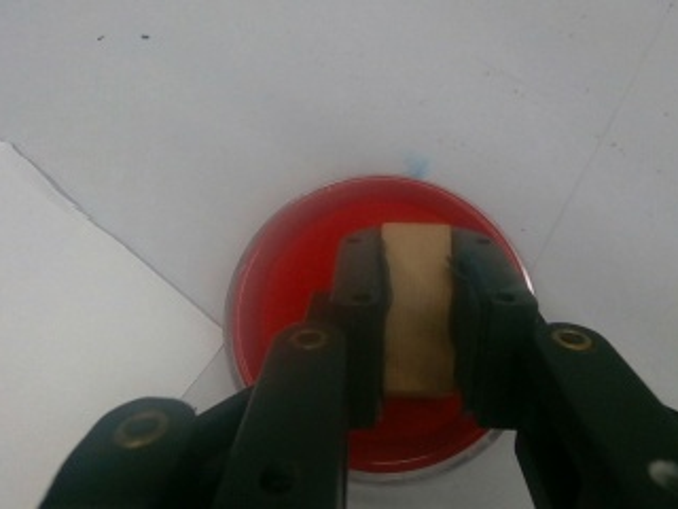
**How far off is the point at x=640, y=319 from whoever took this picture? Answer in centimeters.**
12.5 cm

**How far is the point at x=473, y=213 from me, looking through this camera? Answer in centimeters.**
12.0 cm

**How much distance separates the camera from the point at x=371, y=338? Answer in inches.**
3.1 in

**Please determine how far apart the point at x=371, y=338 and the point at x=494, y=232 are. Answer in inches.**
2.1 in

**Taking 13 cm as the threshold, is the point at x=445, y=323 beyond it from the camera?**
no

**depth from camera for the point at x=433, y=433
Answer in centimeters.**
10.5 cm

